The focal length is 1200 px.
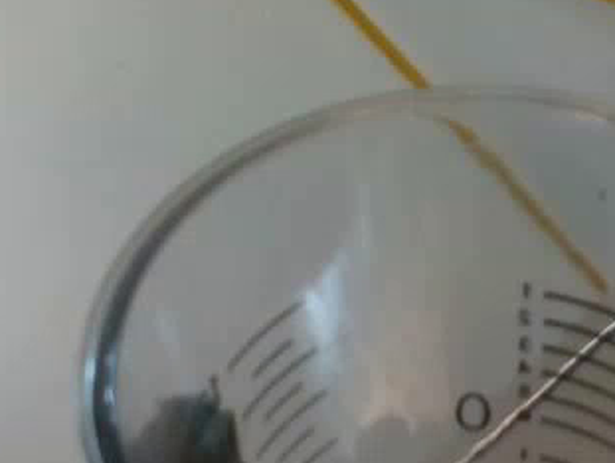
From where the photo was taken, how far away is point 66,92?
0.866 m

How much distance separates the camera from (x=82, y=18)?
84.1 centimetres

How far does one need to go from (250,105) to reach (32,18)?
0.531 ft

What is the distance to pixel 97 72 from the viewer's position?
2.832 ft

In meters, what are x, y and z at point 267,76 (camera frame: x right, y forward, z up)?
(-0.029, 0.884, 0.114)

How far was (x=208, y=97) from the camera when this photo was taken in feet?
2.910

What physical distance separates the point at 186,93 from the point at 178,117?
0.065 feet

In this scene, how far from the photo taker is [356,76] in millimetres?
894

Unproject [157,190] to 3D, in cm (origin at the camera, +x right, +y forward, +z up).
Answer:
(-11.2, 92.1, 3.1)

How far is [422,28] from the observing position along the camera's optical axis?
87.8cm

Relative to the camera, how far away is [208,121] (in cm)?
89.6

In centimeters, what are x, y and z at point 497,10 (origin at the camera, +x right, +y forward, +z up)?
(14.1, 88.4, 16.5)

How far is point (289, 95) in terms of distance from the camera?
2.936 ft

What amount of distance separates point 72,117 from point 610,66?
410mm

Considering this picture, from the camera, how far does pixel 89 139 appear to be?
2.919 ft

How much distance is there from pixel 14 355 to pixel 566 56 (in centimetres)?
49.3
